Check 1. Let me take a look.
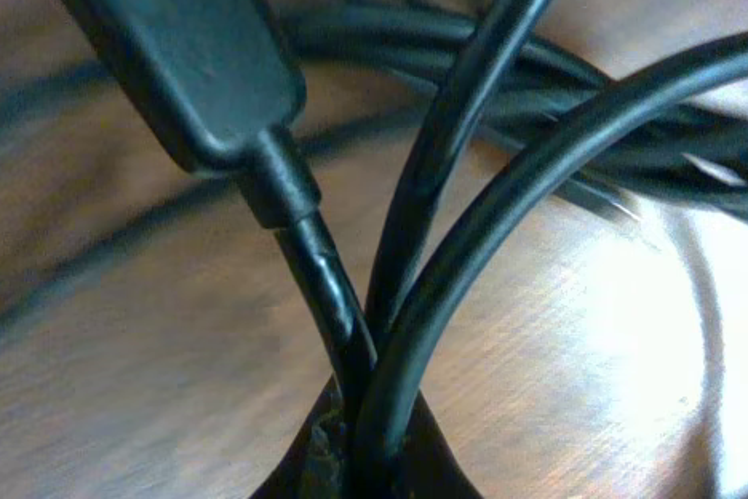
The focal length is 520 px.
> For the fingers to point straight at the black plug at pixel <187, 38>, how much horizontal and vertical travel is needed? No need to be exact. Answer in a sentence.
The alignment correction needed for the black plug at pixel <187, 38> in the tool frame is 26 mm left and 62 mm up.
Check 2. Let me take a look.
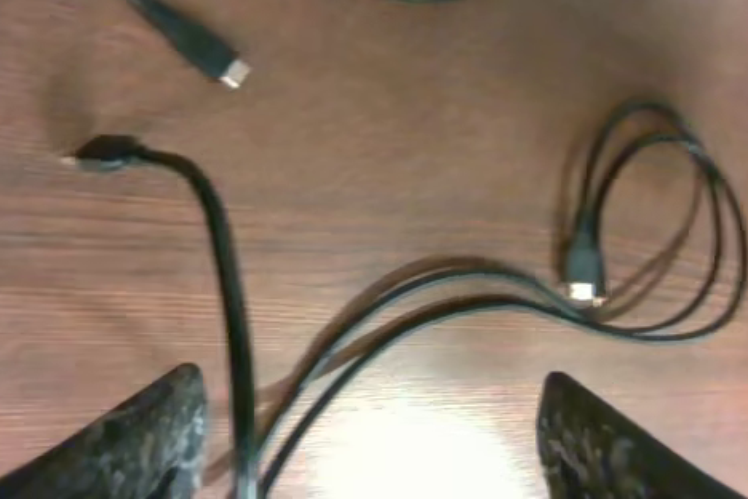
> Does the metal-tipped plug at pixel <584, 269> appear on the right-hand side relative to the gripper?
yep
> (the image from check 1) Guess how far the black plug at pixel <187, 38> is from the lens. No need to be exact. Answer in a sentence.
The range from the camera to the black plug at pixel <187, 38> is 70 mm.
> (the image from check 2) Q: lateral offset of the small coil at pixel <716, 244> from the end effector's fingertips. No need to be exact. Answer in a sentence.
Seen from the wrist camera, the small coil at pixel <716, 244> is offset from the fingertips by 247 mm right.
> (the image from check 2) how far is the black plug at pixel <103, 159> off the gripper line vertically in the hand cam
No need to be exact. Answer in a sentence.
The TCP, moving up or down in the tool frame to center on the black plug at pixel <103, 159>, needs to go 3 mm up.
